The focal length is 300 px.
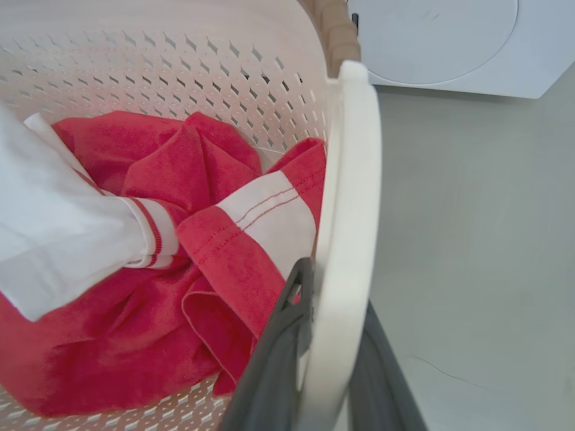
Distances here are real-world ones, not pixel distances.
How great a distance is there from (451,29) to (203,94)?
198 mm

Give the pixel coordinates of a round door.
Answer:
[444, 42]

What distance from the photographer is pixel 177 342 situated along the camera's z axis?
159mm

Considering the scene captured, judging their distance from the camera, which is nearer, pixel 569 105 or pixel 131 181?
pixel 131 181

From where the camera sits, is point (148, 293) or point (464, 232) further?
point (464, 232)

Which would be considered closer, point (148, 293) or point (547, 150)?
point (148, 293)

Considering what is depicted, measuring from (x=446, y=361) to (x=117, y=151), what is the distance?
0.27 meters

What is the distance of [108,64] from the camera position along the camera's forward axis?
0.20 m

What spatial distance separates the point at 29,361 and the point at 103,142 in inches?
5.20

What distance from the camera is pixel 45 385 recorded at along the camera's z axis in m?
0.15

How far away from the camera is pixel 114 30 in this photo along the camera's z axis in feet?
0.59

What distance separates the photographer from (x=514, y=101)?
0.24 m

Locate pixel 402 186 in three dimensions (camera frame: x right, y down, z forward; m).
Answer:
(0.095, -0.024, 0.238)

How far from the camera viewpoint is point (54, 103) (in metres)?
0.23

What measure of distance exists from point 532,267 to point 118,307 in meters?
0.28

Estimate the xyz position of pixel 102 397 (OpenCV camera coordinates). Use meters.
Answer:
(-0.097, 0.095, 0.155)

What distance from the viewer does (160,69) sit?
19.6 cm

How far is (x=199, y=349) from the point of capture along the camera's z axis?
0.533ft
